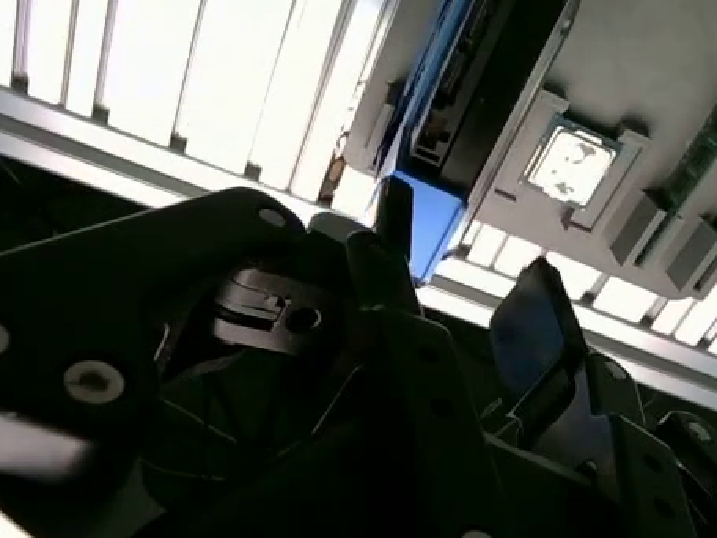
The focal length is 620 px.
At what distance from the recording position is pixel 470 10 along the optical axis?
0.147 m

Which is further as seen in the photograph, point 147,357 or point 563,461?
point 563,461

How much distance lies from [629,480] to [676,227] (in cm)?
24.0

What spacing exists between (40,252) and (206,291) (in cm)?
2.3

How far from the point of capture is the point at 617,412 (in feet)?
0.348

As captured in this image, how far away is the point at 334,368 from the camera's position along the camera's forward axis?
106 millimetres

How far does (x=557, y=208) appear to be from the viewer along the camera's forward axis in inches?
12.35

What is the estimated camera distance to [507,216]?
0.320 metres

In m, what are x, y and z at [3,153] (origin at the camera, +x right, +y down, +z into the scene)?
(-0.183, -0.060, 0.340)

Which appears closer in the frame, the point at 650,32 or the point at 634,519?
the point at 634,519

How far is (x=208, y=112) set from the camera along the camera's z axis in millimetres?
321

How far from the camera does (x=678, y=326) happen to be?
13.81 inches

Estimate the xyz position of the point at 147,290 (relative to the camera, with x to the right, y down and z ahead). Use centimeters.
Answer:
(-2.8, 0.3, 8.4)

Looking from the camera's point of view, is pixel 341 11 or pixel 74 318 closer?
pixel 74 318

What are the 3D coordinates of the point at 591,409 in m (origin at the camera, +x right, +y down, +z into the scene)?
(0.041, 0.025, 0.106)

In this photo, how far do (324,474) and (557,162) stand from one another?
0.820 ft

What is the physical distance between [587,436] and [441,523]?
0.049 meters

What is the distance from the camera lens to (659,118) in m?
0.289

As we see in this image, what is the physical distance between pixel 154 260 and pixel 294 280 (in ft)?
0.078

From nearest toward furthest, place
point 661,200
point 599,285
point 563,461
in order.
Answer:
point 563,461 < point 661,200 < point 599,285

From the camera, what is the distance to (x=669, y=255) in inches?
12.54

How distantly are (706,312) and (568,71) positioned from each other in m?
0.169

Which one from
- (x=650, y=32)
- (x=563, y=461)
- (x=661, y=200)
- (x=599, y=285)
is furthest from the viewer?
(x=599, y=285)
